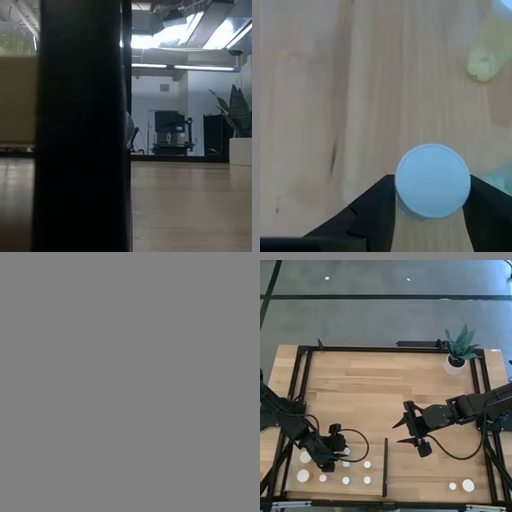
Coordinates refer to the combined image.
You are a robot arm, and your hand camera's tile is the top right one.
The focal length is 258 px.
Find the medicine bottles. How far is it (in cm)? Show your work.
Location: (433, 180)
Edges: (395, 181), (470, 181)
Span in pixels = 470 − 395 = 75 px
Physical span ≈ 2.7 cm
Depth = focal length × physical span / span in pixels = 258 × 2.7 / 75 = 9.3 cm
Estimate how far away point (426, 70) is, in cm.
17.4
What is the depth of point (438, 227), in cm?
14.4
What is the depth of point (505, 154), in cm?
16.0
